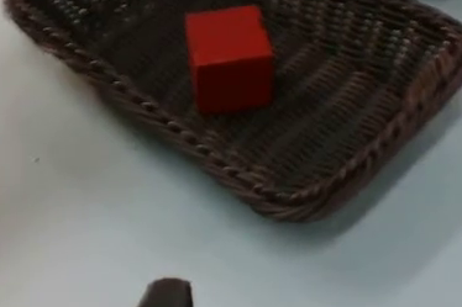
(1) Which edge of the image, left or right, should be trimmed inward to remove the wicker weave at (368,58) while keeping the red cube at (231,58)?
Solution: right
(2) To fill a windowsill from end to end, which would you need a greater number of, the wicker weave or the red cube at (231,58)?
Solution: the red cube
(3) Cutting the photo along a vertical line between the wicker weave and the red cube at (231,58), which half, right or left, would the red cube at (231,58) end up in?
Solution: left
(4) Photographed from the same distance, which would take up fewer pixels in the image, the red cube at (231,58) or the wicker weave?
Solution: the red cube
